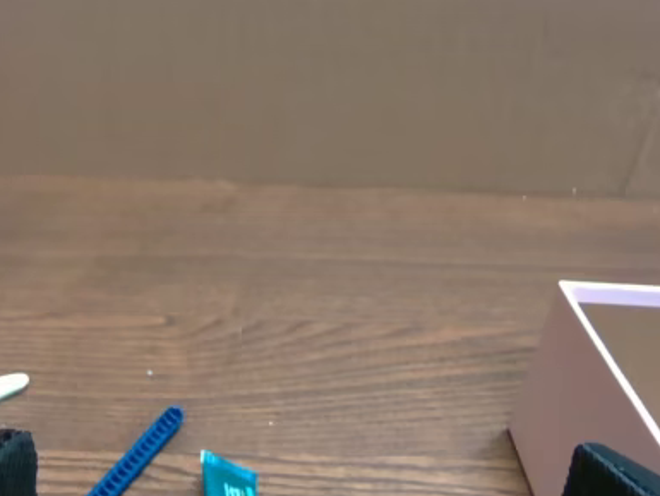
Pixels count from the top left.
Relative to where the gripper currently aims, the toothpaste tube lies 3.2 cm left and 13.9 cm down.
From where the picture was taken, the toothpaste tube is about 26.9 cm away.
